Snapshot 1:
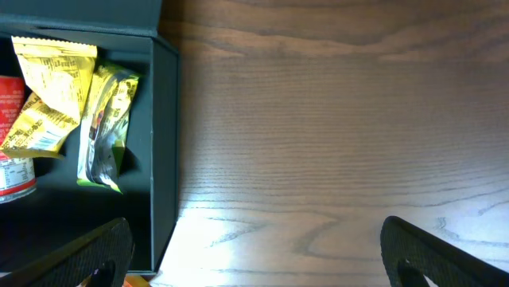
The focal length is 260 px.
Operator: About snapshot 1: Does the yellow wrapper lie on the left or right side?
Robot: Left
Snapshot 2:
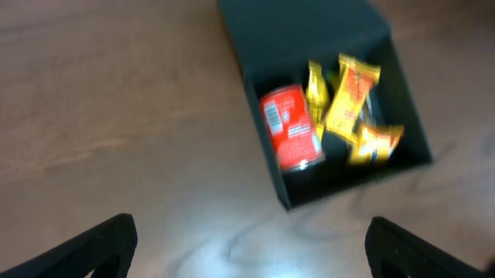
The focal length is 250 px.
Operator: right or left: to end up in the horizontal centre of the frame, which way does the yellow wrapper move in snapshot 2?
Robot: Left
